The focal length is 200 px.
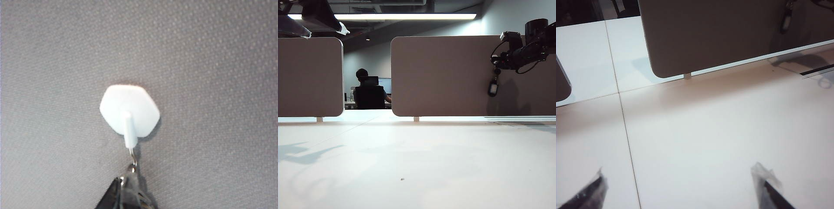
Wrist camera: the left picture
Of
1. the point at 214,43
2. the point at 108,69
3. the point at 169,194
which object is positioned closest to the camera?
the point at 214,43

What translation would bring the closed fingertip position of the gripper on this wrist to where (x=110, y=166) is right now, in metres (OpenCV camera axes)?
(-0.012, 0.006, 0.040)

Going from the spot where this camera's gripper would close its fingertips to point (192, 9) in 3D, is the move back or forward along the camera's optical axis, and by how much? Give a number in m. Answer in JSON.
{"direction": "back", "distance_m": 0.021}

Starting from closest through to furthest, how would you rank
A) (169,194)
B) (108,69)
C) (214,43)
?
(214,43) → (108,69) → (169,194)

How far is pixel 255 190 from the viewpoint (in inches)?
4.29

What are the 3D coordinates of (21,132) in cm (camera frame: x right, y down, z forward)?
(-8.8, 2.1, 14.4)

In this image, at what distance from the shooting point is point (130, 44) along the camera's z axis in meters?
0.089

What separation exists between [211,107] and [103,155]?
0.078 meters

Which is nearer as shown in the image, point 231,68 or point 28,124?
point 231,68

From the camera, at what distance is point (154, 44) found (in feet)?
0.282

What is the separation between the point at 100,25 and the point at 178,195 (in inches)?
4.38

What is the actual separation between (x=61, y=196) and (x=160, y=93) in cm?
13.8

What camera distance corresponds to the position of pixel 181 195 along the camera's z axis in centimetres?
12.9

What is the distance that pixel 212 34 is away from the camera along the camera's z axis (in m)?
0.077

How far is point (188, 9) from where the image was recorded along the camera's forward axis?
0.075 metres

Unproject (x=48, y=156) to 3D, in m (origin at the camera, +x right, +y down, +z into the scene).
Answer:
(-0.070, 0.040, 0.150)

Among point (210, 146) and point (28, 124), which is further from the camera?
point (28, 124)

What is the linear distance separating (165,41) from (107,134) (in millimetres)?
67

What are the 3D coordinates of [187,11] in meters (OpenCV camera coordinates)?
(0.018, -0.035, 0.076)

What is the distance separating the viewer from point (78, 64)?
0.102 meters

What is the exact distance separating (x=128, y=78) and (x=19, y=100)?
80mm

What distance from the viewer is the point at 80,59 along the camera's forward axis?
0.101 meters

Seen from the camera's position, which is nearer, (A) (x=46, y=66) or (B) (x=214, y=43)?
(B) (x=214, y=43)

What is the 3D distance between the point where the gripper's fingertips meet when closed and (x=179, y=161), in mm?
37

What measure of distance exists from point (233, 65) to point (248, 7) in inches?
0.83

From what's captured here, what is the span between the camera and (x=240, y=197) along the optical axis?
11.4 cm

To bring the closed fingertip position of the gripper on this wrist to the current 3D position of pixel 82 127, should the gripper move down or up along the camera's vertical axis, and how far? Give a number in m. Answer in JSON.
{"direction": "up", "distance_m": 0.022}
